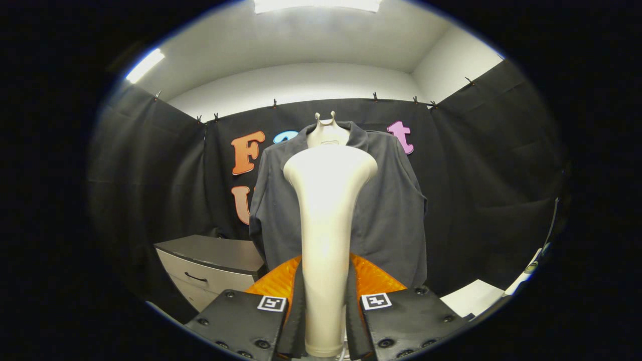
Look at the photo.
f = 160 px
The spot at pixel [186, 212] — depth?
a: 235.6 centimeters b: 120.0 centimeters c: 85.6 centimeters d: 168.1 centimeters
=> c
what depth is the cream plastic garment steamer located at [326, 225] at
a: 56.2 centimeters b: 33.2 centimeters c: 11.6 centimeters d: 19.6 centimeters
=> c
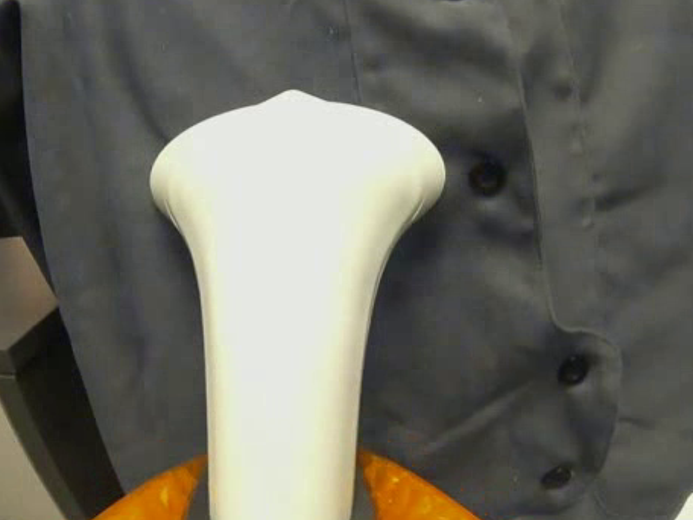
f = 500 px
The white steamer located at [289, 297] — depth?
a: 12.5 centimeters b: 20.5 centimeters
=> a
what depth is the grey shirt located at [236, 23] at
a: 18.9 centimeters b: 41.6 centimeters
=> a
